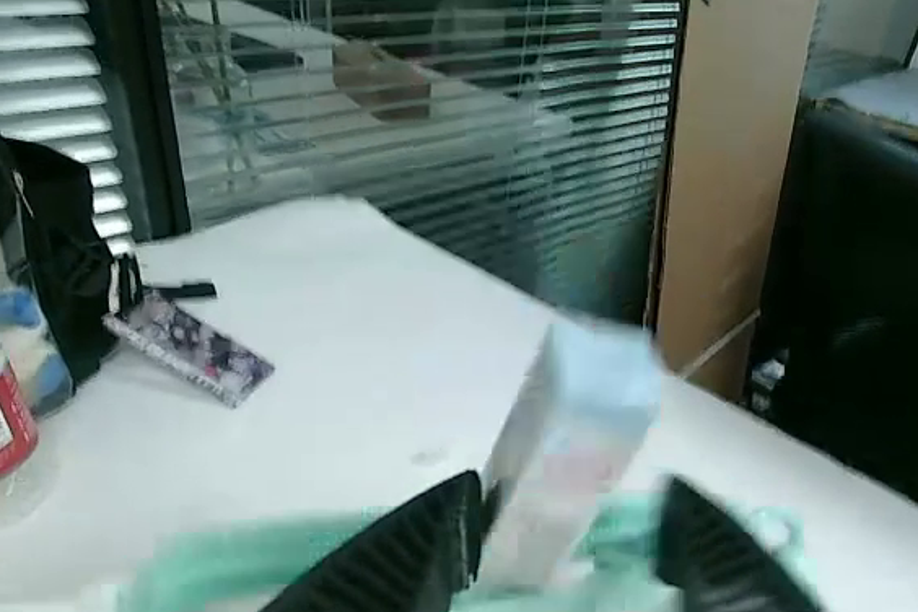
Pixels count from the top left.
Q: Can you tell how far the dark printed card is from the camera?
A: 510 mm
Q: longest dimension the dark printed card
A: 96 mm
